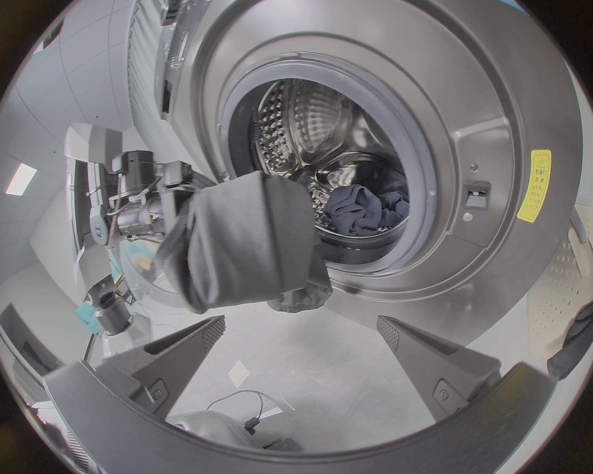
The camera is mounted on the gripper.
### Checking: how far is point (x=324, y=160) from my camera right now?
47.2 cm

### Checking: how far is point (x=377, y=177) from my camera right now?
46.1 cm

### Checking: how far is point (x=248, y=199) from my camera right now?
14.1 cm

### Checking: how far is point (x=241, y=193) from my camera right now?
14.4 cm

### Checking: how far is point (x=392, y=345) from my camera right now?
7.3 cm

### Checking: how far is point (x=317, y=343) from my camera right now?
46.6 cm

